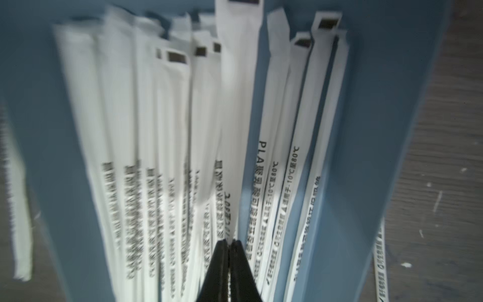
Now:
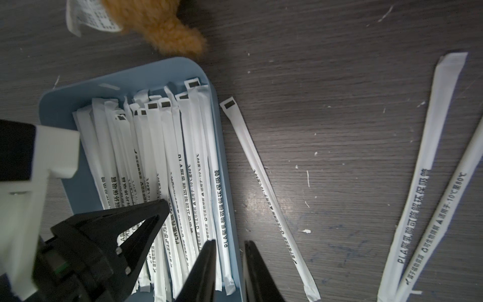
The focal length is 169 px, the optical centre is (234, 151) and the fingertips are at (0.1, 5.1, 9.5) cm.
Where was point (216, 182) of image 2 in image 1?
[313, 194]
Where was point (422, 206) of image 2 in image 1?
out of view
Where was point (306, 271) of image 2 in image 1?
out of view
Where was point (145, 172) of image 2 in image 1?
[193, 162]
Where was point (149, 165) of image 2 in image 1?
[204, 152]
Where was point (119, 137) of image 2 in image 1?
[159, 95]
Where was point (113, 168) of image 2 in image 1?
[131, 150]
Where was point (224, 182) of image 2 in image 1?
[322, 194]
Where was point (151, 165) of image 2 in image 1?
[208, 154]
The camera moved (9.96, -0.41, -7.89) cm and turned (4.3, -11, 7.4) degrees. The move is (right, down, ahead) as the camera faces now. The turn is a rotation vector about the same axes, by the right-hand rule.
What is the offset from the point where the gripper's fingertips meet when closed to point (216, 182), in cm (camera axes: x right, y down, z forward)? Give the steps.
In image 1: (313, 194)
Lens distortion: small
Without the rotation = (313, 194) rotated by (-4.3, 11, -7.4) degrees = (366, 200)
Parallax in x = 366 − 216 = 150 px
Pixels from centre = 366 − 234 = 132 px
Depth = (focal length × move right − pixels from centre × move ahead) / parallax = (169 × 9.96 − 132 × (-7.89)) / 150 = (1683.24 − (-1041.48)) / 150 = 2724.72 / 150 = 18.2 cm
Right of the camera ≈ -2.0 cm
Down from the camera ≈ 3.1 cm
Offset = (right, down, depth) − fingertips = (-2.0, 3.1, 18.2) − (0.1, 5.1, 9.5) = (-2.1, -2.0, 8.7) cm
Would the fingertips close on that exact spot? no
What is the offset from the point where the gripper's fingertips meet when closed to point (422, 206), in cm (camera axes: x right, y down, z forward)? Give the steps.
In image 1: out of view, so can't triangulate
Depth ≈ 15.2 cm
Right of the camera ≈ 16.9 cm
Down from the camera ≈ 4.6 cm
Offset = (right, down, depth) − fingertips = (16.9, 4.6, 15.2) − (0.1, 5.1, 9.5) = (16.8, -0.5, 5.7) cm
Would the fingertips close on that exact spot? no
